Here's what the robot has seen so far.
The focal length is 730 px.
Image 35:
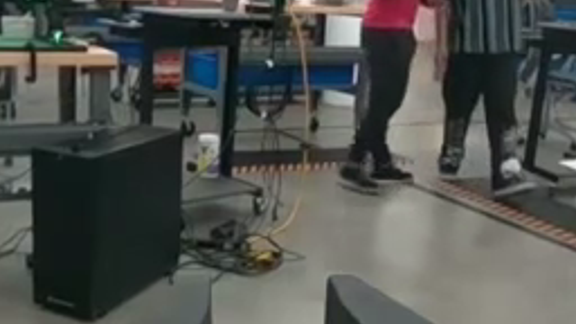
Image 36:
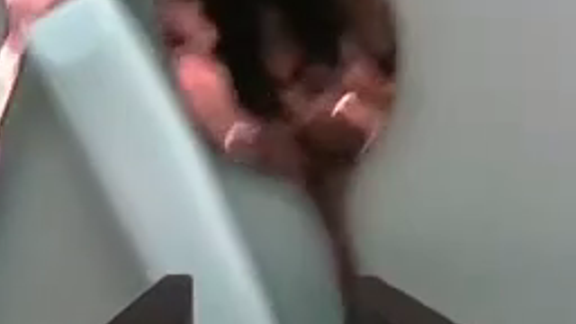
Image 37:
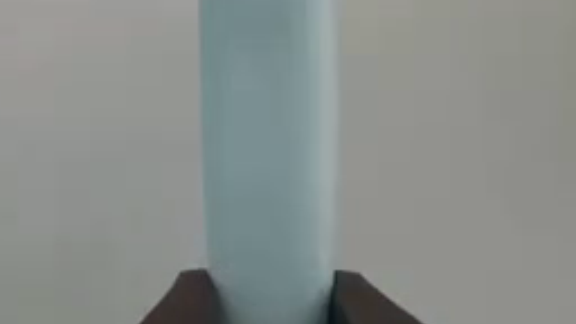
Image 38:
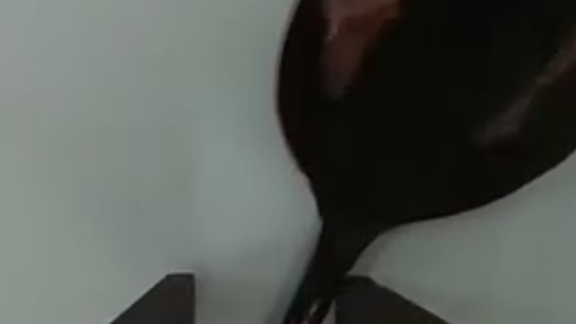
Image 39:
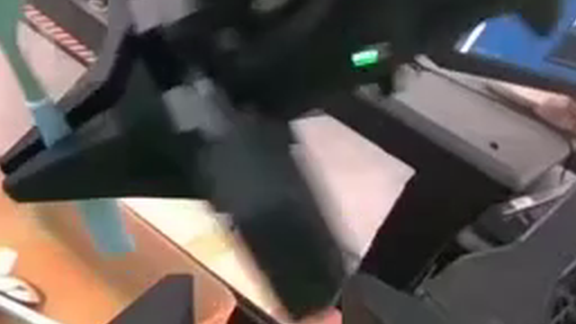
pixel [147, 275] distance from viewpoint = 52 centimetres
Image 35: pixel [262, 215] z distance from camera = 354 centimetres
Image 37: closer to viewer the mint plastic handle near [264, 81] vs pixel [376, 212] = the mint plastic handle near [264, 81]
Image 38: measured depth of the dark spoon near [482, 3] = 9 centimetres
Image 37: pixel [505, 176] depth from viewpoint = 28 centimetres
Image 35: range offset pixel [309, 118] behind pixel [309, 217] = 135 centimetres
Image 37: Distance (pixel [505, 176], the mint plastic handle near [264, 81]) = 20 centimetres
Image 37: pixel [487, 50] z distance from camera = 30 centimetres
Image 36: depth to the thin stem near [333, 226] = 13 centimetres
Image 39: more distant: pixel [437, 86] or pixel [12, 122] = pixel [12, 122]
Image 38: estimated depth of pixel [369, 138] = 10 centimetres
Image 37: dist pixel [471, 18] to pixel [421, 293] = 11 centimetres
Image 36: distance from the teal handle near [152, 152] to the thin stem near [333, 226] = 3 centimetres
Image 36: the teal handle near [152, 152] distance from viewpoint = 13 centimetres
